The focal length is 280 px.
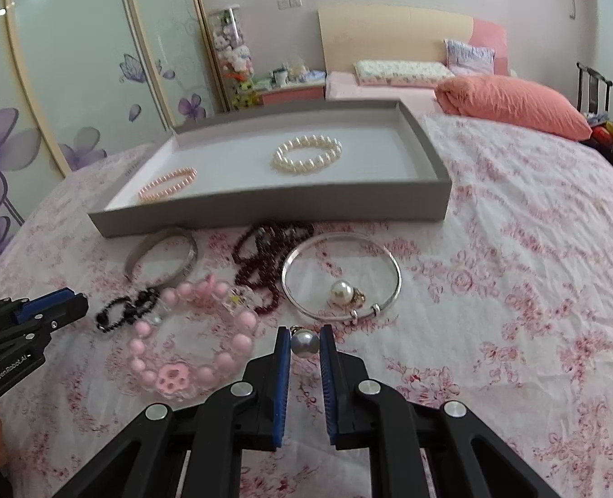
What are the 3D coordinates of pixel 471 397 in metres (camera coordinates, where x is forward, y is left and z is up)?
(0.102, -0.079, -0.069)

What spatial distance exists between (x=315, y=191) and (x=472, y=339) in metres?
0.130

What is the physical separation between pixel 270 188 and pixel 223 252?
5.7 cm

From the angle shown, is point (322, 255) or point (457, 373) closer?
point (457, 373)

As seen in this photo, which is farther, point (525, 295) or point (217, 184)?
point (217, 184)

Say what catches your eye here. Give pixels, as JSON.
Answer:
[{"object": "grey pearl ring", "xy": [304, 343]}, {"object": "thin silver bangle", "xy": [342, 282]}]

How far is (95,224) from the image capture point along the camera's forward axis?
224mm

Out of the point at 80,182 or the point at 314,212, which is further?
the point at 80,182

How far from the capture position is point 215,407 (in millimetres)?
64

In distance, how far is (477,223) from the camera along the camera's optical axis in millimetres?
180

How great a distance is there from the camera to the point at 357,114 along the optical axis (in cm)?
32.0

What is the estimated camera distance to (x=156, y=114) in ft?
4.250

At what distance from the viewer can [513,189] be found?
0.205 m

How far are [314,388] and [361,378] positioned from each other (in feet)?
0.156

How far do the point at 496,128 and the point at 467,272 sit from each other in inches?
11.83

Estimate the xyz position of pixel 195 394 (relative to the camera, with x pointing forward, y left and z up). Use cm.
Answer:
(12.2, 5.7, -7.4)

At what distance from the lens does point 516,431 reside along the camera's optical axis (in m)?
0.082

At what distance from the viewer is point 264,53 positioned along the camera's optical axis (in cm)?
177.4
